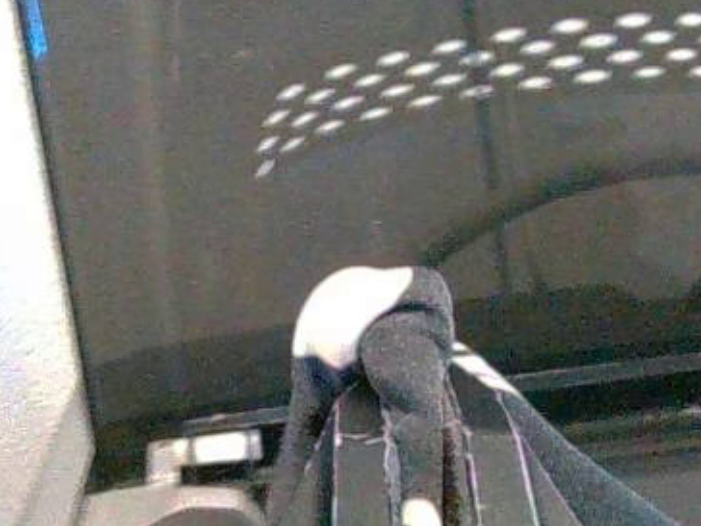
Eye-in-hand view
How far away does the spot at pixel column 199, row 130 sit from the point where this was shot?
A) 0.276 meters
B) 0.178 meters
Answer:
A
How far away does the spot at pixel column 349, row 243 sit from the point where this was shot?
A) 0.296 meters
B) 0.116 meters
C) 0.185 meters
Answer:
A
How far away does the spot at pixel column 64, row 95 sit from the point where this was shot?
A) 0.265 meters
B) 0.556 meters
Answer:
A
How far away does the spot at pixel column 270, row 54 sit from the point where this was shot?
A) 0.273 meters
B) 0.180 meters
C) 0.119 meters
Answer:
A
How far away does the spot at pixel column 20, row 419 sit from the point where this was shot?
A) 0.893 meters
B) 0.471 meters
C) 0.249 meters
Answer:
B
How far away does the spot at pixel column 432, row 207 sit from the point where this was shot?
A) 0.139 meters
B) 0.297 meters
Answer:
B
